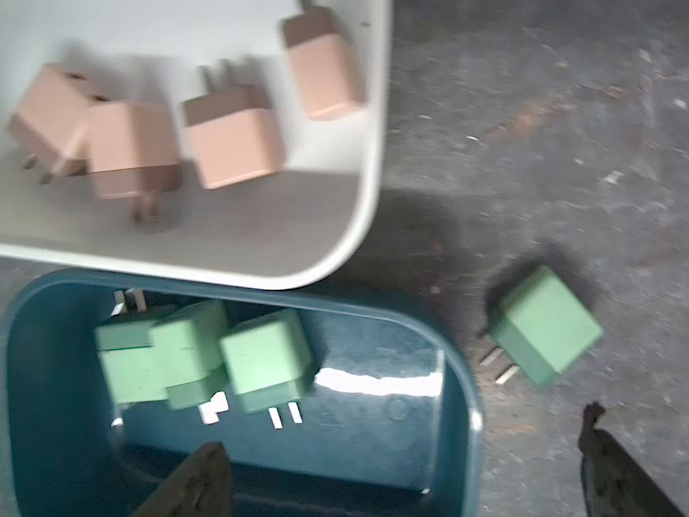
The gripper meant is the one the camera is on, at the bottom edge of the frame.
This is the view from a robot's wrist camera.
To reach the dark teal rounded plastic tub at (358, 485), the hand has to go left.
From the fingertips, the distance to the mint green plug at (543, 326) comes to 16.0cm.
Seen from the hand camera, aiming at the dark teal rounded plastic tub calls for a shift down.
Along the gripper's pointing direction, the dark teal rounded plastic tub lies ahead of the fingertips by 12.7cm.
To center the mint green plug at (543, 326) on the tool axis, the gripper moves 7.2cm right and 6.3cm down.
